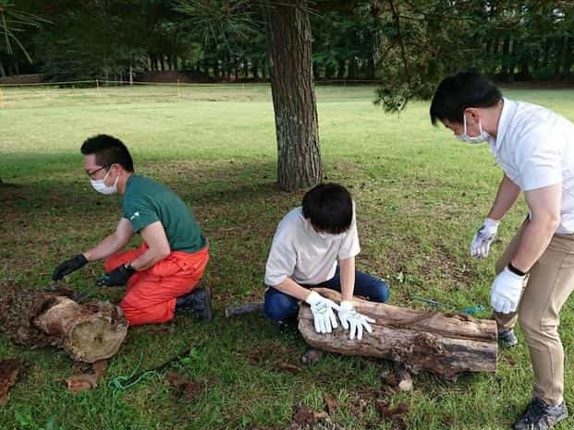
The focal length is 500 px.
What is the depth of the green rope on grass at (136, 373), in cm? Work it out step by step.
Endpoints: (109, 383), (142, 358)
Physical size: about 20.8 cm
Size in the image = sqrt((142 - 109)^2 + (383 - 358)^2) = 41 px
Depth = focal length * physical size / size in the image = 500 * 20.8 / 41 = 253.7 cm
